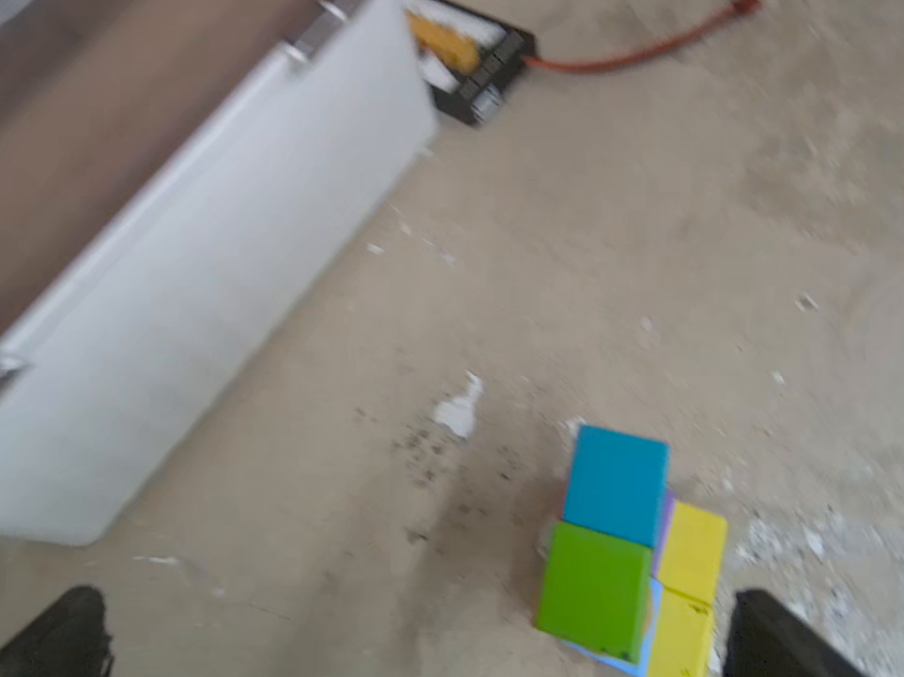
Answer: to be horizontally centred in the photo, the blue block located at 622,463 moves left.
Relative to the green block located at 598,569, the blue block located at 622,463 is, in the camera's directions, 10mm to the right, 28mm up and 8mm forward.
